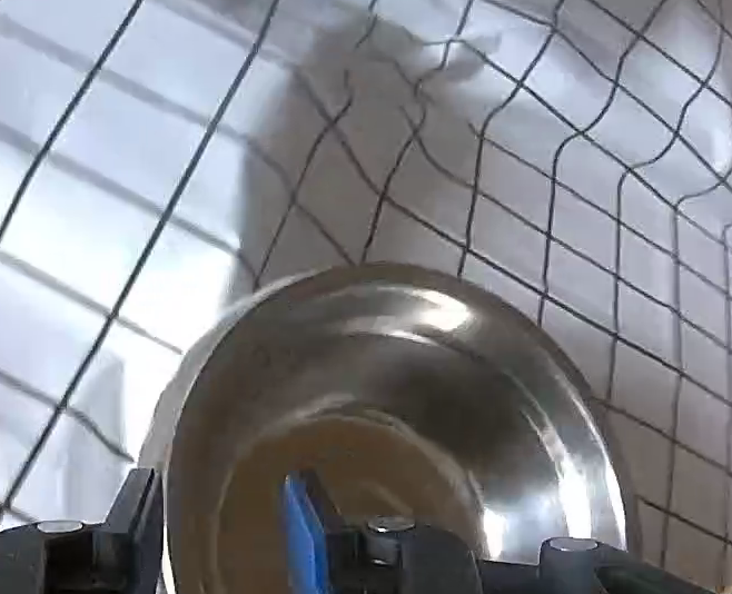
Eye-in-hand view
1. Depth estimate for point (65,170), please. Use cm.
Looks like 27.1cm.
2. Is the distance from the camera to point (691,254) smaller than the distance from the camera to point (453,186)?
no
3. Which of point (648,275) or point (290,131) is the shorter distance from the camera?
Closer: point (290,131)
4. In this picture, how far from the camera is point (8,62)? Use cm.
Close to 27.2cm.
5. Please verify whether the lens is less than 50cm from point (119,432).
yes
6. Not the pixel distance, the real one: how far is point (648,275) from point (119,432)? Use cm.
roughly 30.4cm
